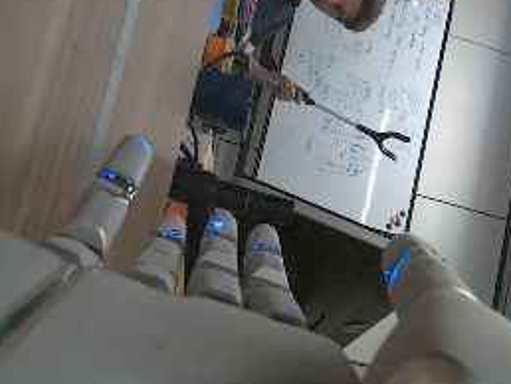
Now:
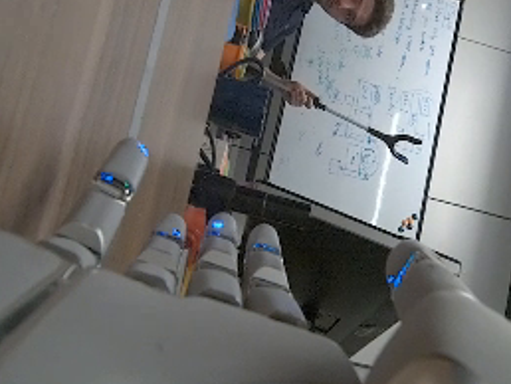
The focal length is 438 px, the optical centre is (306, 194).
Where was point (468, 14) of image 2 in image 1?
[458, 12]
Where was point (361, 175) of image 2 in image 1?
[350, 171]
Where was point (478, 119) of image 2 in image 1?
[467, 117]
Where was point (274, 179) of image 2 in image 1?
[262, 175]
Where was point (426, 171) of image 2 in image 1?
[415, 168]
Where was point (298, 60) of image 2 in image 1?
[288, 54]
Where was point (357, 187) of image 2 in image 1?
[346, 183]
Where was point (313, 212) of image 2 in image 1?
[297, 209]
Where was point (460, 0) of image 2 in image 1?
out of view
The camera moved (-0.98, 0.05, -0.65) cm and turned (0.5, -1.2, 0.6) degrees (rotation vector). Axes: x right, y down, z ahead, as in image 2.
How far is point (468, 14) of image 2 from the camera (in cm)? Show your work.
Same point in image 1: (458, 12)
Lens distortion: small, but non-square pixels can throw off triangulation
Depth by eye: about 250.7 cm
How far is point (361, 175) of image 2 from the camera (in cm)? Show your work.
Same point in image 1: (350, 171)
Lens distortion: small
Corrected for the turn = (350, 171) rotated by (-0.5, 1.2, -0.6) degrees = (359, 174)
Parallax in x = 359 - 361 = -2 px, too small to triangulate
Depth by eye: about 203.8 cm
